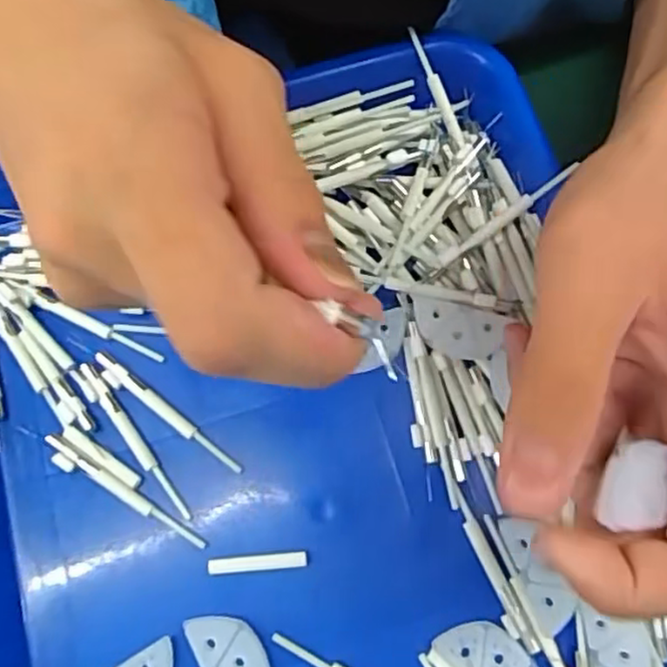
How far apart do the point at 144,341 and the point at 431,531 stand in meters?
0.131

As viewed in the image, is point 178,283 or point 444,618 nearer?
point 178,283

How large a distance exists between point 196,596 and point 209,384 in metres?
0.074

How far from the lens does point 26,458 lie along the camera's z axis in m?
0.268

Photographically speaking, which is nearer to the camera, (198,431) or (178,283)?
(178,283)

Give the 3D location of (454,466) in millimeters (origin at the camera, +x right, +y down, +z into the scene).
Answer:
(46, 49, 251)

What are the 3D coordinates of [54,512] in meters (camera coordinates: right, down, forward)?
(-0.099, 0.064, 0.263)

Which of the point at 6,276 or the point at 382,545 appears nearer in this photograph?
the point at 382,545

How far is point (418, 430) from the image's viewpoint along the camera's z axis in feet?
0.838

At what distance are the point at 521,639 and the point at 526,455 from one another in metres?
0.117

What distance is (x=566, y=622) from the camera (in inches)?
9.04

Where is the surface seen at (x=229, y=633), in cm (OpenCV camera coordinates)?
(-3.4, 10.1, 24.1)

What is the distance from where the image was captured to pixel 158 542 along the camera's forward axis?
0.833ft

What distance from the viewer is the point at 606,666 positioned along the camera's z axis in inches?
8.79

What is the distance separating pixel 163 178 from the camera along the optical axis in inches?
5.49

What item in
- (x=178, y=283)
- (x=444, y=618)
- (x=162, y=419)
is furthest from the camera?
(x=162, y=419)

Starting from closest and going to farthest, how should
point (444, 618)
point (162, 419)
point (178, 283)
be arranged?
point (178, 283) < point (444, 618) < point (162, 419)

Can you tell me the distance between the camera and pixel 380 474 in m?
0.254

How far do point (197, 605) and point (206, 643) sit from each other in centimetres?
1.3

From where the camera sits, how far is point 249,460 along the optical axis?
259 millimetres

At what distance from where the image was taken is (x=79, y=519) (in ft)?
0.854

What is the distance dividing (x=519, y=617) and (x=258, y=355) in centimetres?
15.8

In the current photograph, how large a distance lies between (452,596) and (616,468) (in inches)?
4.22
